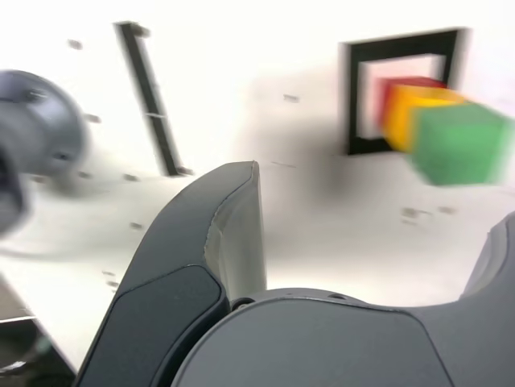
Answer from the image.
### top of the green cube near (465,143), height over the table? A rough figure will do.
13 cm.

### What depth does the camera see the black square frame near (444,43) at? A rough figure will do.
26 cm.

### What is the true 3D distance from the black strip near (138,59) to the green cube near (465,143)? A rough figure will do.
26 cm.

